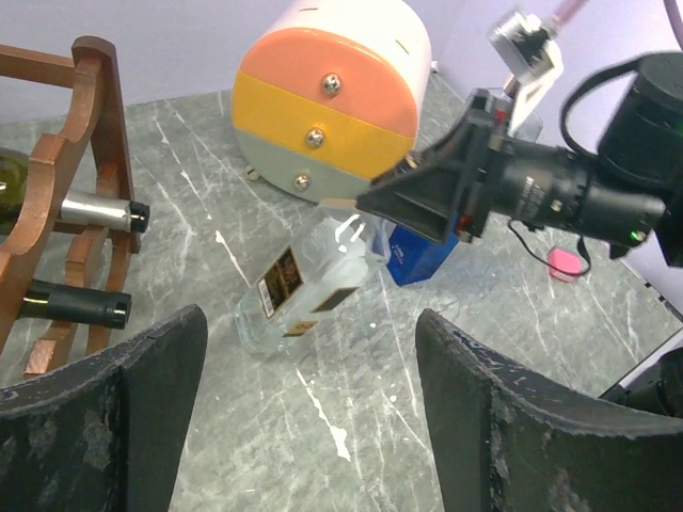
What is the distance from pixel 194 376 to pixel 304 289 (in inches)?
11.48

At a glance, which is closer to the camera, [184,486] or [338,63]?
[184,486]

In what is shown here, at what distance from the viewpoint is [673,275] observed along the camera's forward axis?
0.790 m

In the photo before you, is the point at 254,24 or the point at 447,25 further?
the point at 447,25

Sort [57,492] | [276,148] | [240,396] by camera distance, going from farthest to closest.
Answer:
[276,148], [240,396], [57,492]

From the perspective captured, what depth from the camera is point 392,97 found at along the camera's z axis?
20.06 inches

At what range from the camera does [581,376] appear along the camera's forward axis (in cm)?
62.6

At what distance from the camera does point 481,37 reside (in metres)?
0.941

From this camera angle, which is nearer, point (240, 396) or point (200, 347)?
point (200, 347)

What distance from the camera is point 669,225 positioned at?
321 millimetres

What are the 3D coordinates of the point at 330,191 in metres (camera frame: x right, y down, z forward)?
(-0.016, -0.088, 0.629)

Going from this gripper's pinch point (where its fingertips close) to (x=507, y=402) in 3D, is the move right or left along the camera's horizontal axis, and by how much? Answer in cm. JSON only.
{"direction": "right", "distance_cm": 3.7}

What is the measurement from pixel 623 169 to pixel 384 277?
1.230ft

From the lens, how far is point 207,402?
47.7 centimetres

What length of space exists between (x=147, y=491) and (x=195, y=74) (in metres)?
0.745

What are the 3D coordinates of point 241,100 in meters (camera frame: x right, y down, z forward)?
(-0.122, -0.189, 0.559)

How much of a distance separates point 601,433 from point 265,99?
55.3cm

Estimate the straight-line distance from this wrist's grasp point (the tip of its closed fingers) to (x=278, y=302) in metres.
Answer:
0.310

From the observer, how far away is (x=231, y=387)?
1.617ft

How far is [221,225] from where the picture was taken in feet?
2.013

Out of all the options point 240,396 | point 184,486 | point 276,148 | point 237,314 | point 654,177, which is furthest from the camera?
point 276,148

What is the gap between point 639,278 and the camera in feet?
2.665

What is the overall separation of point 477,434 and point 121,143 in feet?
1.404

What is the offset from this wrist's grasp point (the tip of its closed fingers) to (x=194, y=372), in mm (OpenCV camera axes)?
(-33, 16, -13)

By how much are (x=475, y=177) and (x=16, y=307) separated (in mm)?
300

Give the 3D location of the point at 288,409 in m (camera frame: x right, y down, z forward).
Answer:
(-0.058, 0.166, 0.496)

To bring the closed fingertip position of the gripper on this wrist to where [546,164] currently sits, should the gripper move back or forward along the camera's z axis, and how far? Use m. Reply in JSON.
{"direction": "forward", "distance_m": 0.168}
